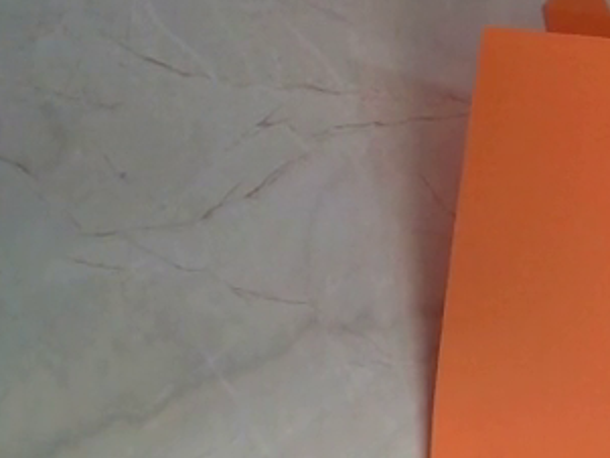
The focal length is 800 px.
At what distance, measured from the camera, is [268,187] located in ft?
0.458

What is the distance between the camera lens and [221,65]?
0.442ft

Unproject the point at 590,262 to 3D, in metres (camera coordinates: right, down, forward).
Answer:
(0.054, 0.006, 0.146)

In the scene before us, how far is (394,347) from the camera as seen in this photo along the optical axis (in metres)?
0.153

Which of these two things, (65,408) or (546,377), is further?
(546,377)

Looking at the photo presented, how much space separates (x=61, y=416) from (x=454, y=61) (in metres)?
0.095

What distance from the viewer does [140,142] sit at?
13.0 centimetres

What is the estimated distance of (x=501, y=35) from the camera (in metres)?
0.132

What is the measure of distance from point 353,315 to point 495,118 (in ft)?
0.146

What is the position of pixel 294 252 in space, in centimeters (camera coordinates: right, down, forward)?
(-0.1, 0.4, 14.3)

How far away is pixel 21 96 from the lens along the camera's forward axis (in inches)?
4.81

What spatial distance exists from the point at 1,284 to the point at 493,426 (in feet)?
0.310

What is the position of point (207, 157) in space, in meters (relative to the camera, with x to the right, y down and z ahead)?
(-0.016, -0.012, 0.135)

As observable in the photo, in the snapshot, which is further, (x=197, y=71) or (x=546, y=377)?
(x=546, y=377)

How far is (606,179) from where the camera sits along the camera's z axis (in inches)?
5.53

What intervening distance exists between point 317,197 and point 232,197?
0.016 m

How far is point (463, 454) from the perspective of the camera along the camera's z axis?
0.158 metres

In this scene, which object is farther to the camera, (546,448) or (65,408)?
(546,448)

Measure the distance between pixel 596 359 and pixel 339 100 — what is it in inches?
2.83

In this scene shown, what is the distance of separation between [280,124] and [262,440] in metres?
0.056

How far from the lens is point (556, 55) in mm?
133
